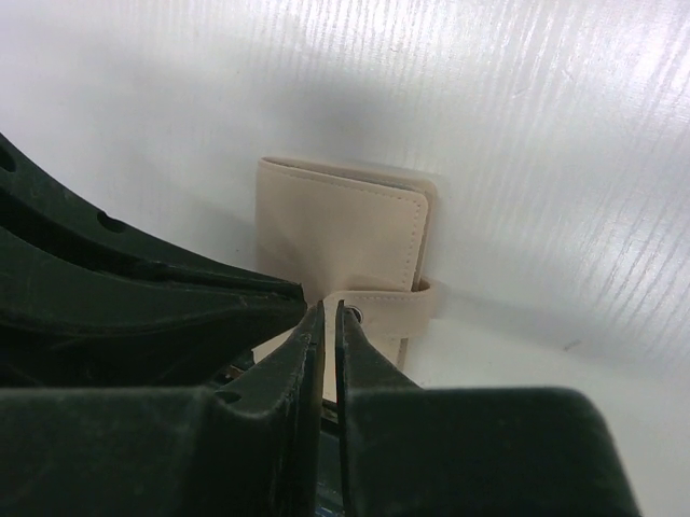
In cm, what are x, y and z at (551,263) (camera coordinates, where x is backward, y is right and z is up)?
(-16.5, 8.0, -0.1)

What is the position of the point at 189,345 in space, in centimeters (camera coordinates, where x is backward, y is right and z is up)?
(-14.5, -5.5, -2.9)

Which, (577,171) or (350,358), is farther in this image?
(577,171)

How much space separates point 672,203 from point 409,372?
125 mm

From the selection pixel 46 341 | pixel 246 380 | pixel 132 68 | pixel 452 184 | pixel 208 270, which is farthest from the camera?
pixel 132 68

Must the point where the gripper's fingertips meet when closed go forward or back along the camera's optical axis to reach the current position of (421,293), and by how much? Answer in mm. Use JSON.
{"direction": "forward", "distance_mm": 24}

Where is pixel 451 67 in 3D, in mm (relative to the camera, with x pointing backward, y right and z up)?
(-155, 38, 71)

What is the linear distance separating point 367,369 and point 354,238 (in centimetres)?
9.2

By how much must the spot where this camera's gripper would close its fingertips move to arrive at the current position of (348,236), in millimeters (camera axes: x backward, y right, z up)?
(-27, 6, 30)

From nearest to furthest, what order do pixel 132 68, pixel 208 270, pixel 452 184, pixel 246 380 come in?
pixel 246 380, pixel 208 270, pixel 452 184, pixel 132 68

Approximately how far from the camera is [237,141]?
0.638ft

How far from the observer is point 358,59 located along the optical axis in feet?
0.542

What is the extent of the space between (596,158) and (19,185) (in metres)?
0.176

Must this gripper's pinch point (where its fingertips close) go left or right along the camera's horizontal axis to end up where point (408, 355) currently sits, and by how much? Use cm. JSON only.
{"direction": "right", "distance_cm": 3.5}

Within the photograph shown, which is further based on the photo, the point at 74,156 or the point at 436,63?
the point at 74,156

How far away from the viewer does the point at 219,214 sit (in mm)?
211

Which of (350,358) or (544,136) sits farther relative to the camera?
(544,136)

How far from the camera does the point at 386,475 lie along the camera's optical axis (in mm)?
30

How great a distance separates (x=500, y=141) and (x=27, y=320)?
0.154m

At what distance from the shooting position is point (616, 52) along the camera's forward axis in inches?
5.39

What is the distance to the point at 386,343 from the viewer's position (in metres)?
0.192

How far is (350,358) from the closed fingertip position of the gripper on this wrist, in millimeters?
53

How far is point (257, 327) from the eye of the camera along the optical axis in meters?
0.162

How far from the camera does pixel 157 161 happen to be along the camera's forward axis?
0.701ft

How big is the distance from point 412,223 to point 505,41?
7.1 centimetres

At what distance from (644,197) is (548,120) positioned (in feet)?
0.142

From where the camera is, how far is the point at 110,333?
110mm
